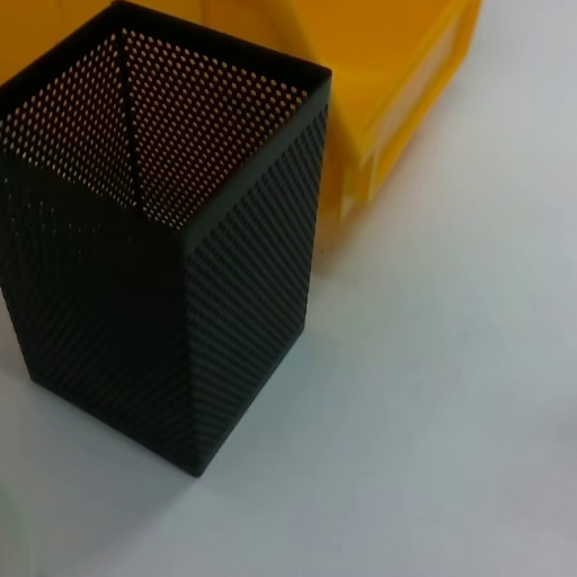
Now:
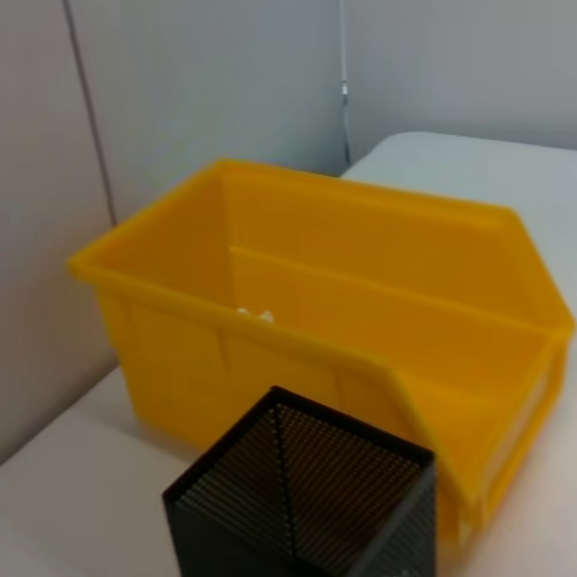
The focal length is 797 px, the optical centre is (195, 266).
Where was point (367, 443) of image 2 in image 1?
[240, 71]
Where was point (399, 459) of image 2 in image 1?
[281, 88]
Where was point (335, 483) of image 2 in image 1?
[195, 137]
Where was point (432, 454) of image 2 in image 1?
[324, 72]
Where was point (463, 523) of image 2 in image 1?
[348, 191]
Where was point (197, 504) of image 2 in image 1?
[6, 151]
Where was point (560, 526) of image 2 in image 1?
[449, 206]
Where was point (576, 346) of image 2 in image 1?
[476, 23]
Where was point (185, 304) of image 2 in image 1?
out of view
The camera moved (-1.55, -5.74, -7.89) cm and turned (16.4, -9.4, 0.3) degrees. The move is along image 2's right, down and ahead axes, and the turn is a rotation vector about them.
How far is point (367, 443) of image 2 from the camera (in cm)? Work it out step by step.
Same point in image 1: (240, 71)
Lens distortion: small
Without the rotation = (240, 71) rotated by (-16.4, 9.4, -0.3) degrees = (371, 301)
Shift in y = 301 - 443 = -142 px
Pixels from centre = 301 - 266 = 35 px
Depth = (focal length * move down - pixels from centre * move ahead) / shift = (797 * (-5.74) - 35 * (-7.89)) / (-142) = (-4574.78 - (-276.15)) / (-142) = -4298.63 / (-142) = 30.3 cm
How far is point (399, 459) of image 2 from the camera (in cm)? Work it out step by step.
Same point in image 1: (281, 88)
Lens distortion: small
Without the rotation = (281, 88) rotated by (-16.4, 9.4, -0.3) degrees = (414, 317)
Shift in y = 317 - 459 = -142 px
Pixels from centre = 317 - 266 = 51 px
Depth = (focal length * move down - pixels from centre * move ahead) / shift = (797 * (-5.74) - 51 * (-7.89)) / (-142) = (-4574.78 - (-402.39)) / (-142) = -4172.39 / (-142) = 29.4 cm
